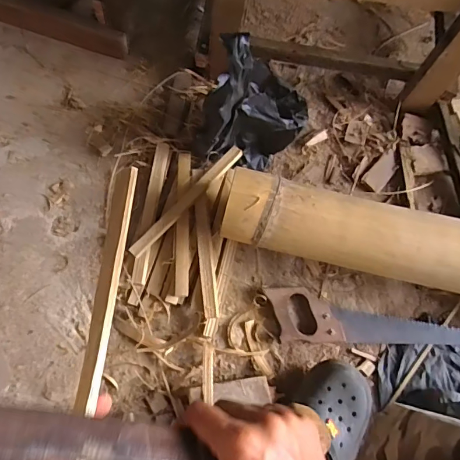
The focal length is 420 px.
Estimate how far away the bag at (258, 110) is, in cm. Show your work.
Endpoints: (246, 32), (212, 160)
Physical span: about 22.3 cm
Span in the image = sqrt((246 - 212)^2 + (160 - 32)^2) = 132 px
Distance from the camera = focal length * physical span / span in the image = 420 * 22.3 / 132 = 71.0 cm
